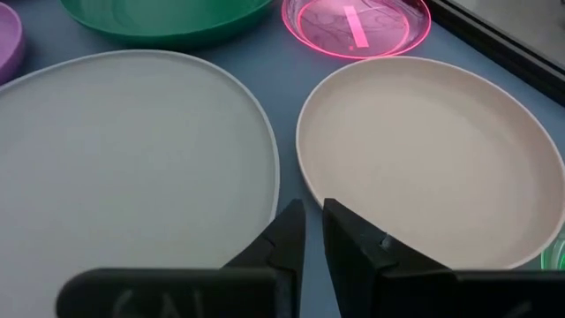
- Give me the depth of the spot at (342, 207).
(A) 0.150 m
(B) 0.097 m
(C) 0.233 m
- (B) 0.097 m
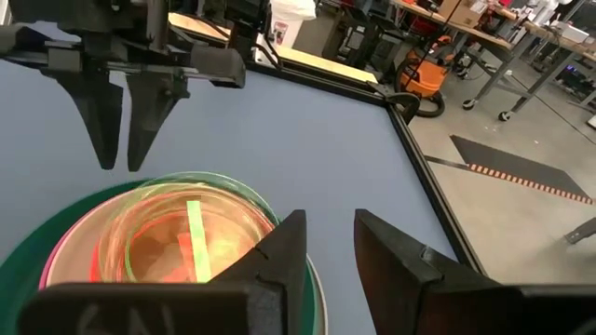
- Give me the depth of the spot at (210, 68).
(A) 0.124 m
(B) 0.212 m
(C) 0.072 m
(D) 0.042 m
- (B) 0.212 m
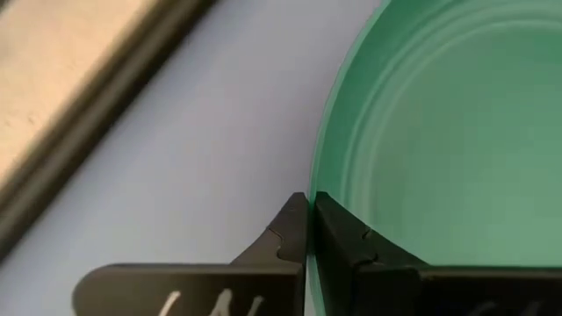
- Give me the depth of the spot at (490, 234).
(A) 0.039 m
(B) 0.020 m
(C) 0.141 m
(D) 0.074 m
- (C) 0.141 m
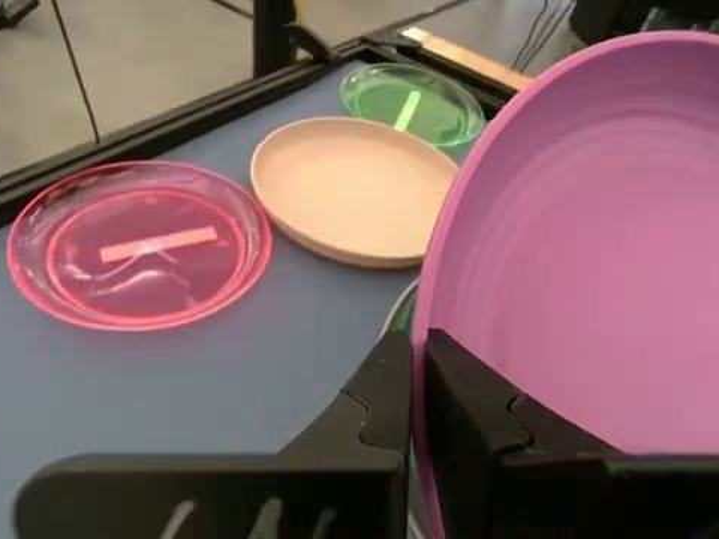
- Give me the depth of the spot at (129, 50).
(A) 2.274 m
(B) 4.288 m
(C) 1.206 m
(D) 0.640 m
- (A) 2.274 m
